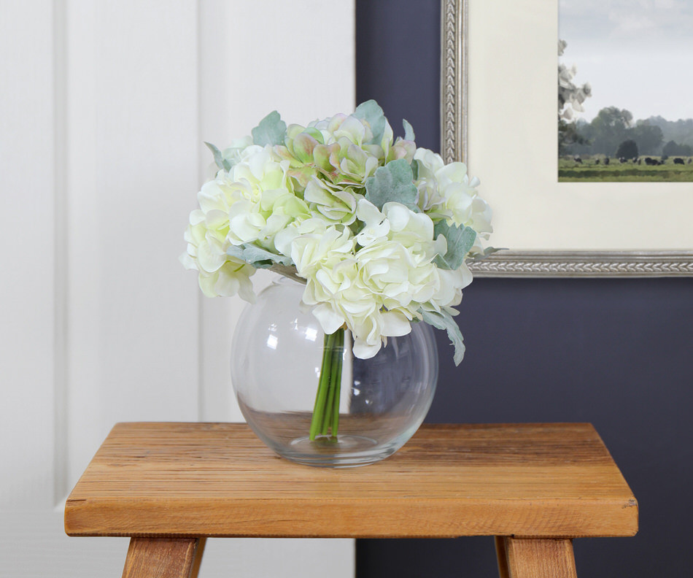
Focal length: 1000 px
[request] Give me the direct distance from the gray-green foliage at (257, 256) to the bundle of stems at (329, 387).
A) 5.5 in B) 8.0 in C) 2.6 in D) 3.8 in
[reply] A) 5.5 in
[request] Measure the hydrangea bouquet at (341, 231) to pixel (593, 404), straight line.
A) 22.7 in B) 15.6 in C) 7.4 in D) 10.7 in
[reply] A) 22.7 in
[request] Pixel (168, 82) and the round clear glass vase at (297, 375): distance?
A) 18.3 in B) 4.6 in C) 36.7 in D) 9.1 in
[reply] A) 18.3 in
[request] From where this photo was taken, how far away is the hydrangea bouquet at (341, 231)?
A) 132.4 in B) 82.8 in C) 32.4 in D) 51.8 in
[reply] C) 32.4 in
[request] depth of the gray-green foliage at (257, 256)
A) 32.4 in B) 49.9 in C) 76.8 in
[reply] A) 32.4 in
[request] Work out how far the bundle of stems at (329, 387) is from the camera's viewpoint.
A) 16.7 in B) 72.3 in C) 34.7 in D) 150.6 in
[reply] C) 34.7 in
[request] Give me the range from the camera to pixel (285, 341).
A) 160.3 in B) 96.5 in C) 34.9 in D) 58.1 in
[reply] C) 34.9 in
